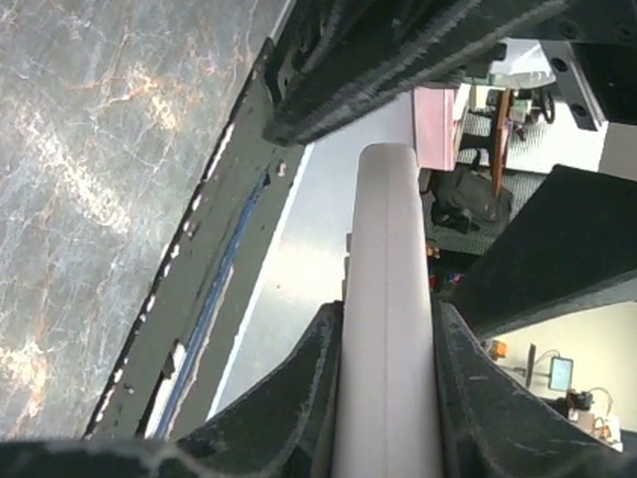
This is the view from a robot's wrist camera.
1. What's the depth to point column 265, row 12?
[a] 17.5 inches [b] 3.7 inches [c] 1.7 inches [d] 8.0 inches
[a]
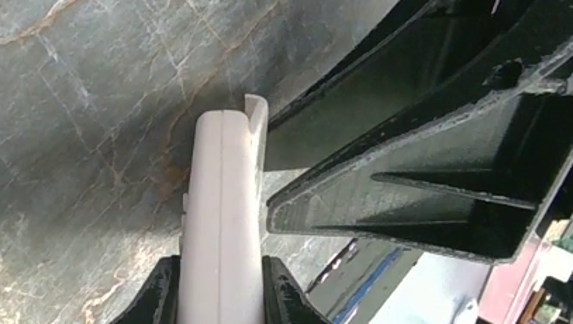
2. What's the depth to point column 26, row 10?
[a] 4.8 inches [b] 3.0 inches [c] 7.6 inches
[a]
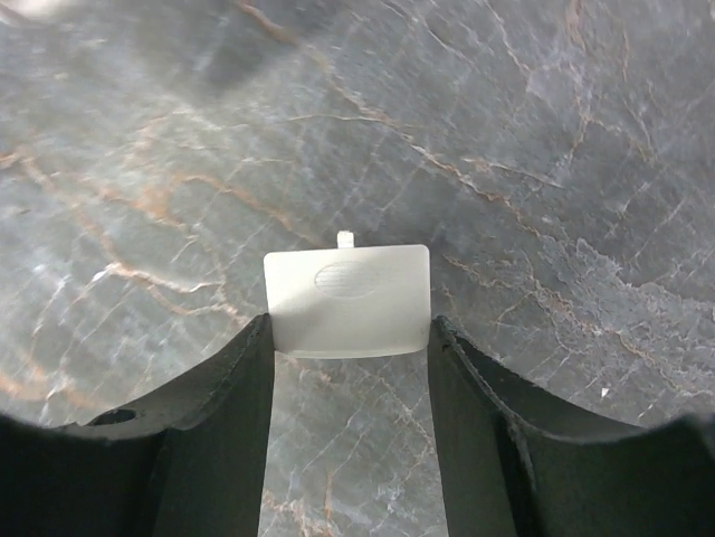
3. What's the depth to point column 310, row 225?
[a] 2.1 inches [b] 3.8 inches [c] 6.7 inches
[c]
